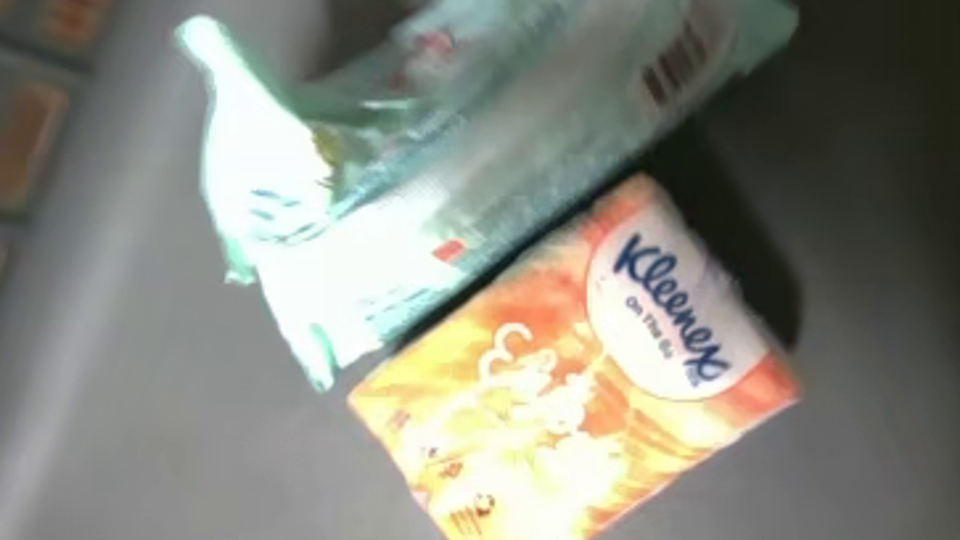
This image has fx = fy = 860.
how big is the glossy orange packet located at column 601, row 369 lengthwise
Give it in inches.
3 in

Would you say the glossy orange packet located at column 601, row 369 is wider than 1 in? Return a boolean.
true

Say the depth of the glossy orange packet located at column 601, row 369. Give it in inches.
6 in

